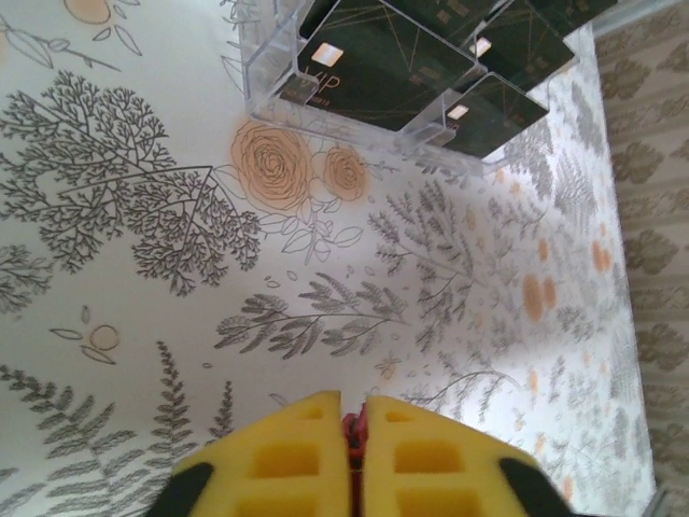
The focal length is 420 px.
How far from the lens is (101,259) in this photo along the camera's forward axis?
12.3 cm

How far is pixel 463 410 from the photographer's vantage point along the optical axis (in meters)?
0.250

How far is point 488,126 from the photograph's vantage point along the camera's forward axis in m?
0.258

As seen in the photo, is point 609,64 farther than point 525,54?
Yes

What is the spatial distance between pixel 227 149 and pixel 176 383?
0.281 ft

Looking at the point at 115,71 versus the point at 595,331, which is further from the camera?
the point at 595,331

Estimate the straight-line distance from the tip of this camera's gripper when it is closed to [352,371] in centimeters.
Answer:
9.7

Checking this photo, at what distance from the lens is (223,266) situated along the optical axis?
0.494ft

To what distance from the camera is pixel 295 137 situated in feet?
0.602

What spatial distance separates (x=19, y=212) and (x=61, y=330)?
0.109ft

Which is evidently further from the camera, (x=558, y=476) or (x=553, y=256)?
(x=553, y=256)

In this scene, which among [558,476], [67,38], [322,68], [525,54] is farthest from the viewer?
[558,476]

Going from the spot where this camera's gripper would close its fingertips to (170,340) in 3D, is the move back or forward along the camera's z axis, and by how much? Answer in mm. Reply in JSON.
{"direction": "forward", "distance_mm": 40}

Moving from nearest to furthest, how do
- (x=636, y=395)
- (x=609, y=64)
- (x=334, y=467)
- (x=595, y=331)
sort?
(x=334, y=467) → (x=595, y=331) → (x=636, y=395) → (x=609, y=64)

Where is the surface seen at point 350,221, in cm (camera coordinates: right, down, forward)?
(0.1, -1.8, 20.1)

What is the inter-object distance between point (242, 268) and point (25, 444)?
0.079 metres

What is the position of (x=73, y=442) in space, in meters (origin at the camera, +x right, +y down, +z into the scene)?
(-0.074, 0.050, 0.112)

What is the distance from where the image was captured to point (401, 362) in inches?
8.44

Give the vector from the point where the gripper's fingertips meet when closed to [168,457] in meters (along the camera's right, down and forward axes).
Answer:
(-0.058, 0.027, 0.035)

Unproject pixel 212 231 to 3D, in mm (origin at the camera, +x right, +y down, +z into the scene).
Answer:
(-48, -10, 149)

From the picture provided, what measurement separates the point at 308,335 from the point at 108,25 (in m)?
0.129

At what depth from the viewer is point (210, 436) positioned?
13.9cm

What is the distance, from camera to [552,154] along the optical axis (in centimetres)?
43.2

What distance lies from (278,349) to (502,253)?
0.694 ft

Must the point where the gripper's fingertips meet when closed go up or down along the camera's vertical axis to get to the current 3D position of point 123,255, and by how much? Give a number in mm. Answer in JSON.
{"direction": "up", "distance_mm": 35}

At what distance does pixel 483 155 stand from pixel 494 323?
0.118 m

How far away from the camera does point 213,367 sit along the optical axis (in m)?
0.143
